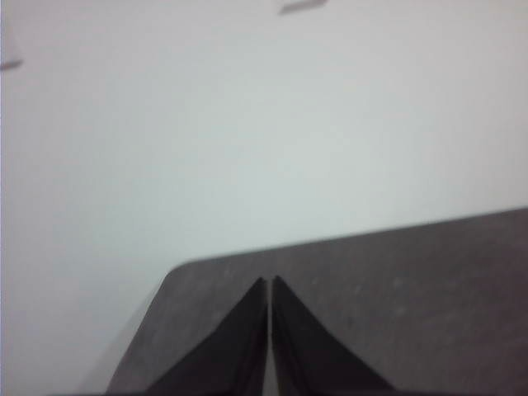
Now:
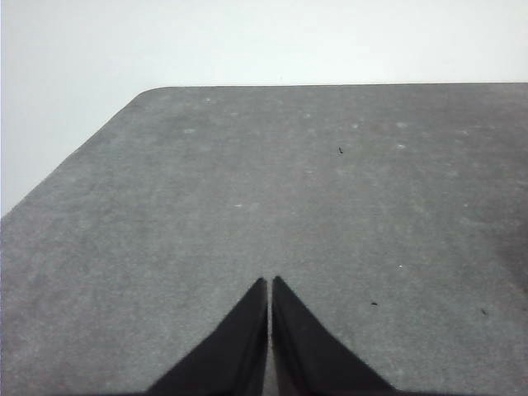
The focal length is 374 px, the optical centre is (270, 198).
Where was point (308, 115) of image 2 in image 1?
[316, 279]
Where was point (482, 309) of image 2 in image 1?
out of view
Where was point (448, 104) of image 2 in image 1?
[435, 248]
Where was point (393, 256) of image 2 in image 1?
out of view
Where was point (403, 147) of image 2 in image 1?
[404, 310]
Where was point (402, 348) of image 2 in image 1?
out of view
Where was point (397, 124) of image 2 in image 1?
[394, 281]
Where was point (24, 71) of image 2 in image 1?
[69, 271]
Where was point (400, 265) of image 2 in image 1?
out of view
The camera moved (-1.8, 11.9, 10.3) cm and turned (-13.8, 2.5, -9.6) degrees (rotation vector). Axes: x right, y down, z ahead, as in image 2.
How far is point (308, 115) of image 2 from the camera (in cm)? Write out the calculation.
Same point in image 1: (316, 279)
Lens distortion: small
Corrected for the turn = (316, 279) rotated by (13.8, -2.5, 9.6) degrees = (292, 193)
Parallax in y = 193 - 115 = 78 px
Pixels from centre = 193 - 198 = -5 px
Depth = (focal length * move down - pixels from centre * move ahead) / parallax = (374 * 11.9 - (-5) * 10.3) / 78 = (4450.6 - (-51.5)) / 78 = 4502.1 / 78 = 57.7 cm
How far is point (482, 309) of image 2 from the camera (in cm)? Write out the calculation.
Same point in image 1: out of view, so can't triangulate
Depth ~ 25.6 cm
